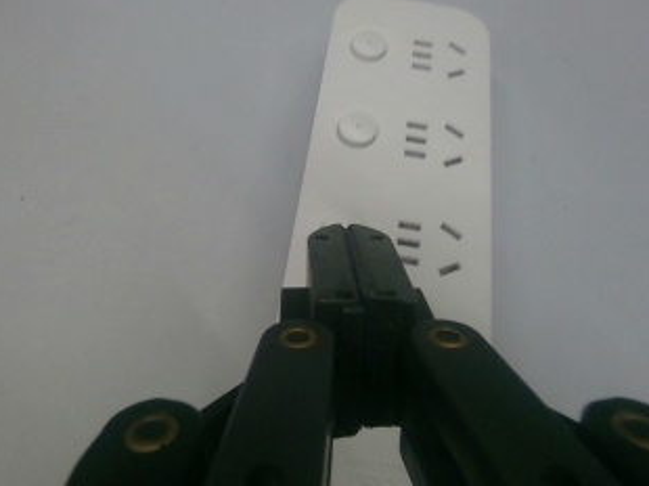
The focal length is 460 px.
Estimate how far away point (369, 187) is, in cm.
15.8
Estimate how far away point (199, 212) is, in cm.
18.7
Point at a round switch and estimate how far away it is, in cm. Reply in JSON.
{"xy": [369, 42], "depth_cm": 18.2}
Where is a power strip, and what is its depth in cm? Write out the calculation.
Location: (396, 174)
Endpoints: (310, 142), (489, 175)
Size in pixels = √((489 - 310)² + (175 - 142)²) = 182 px
True size ≈ 6.5 cm
Depth = focal length · true size / size in pixels = 460 · 6.5 / 182 = 16.4 cm
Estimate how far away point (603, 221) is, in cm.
19.4
